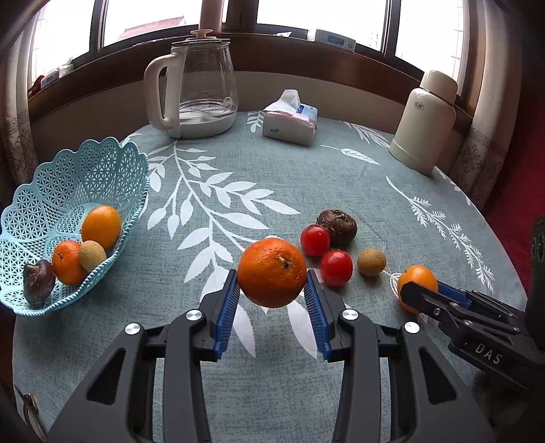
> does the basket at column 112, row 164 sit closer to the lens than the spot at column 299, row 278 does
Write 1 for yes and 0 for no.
0
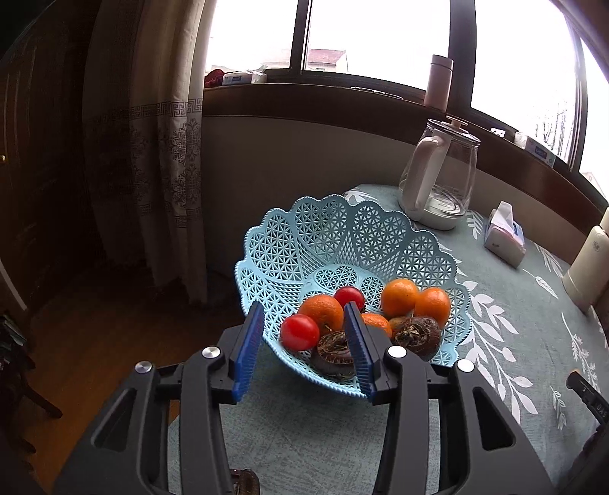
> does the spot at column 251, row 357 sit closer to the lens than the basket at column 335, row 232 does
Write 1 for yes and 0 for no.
1
